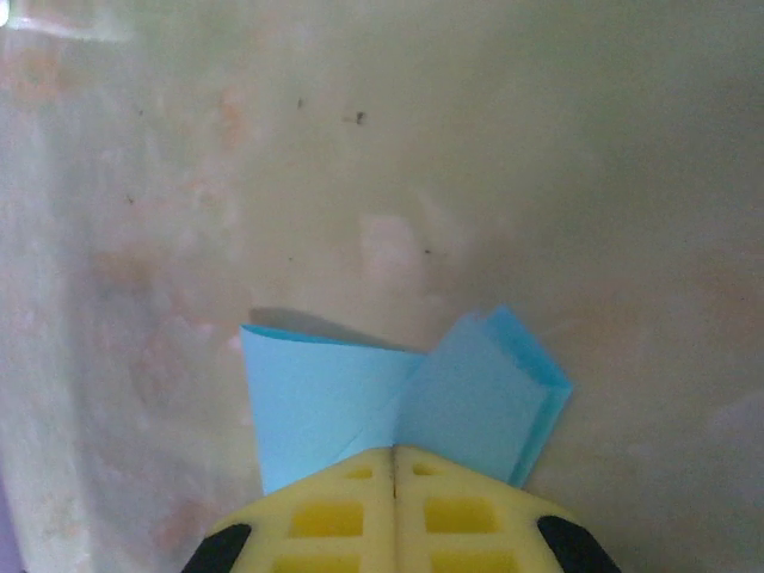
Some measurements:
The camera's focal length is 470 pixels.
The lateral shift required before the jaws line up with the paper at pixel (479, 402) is 0.6 inches to the right.
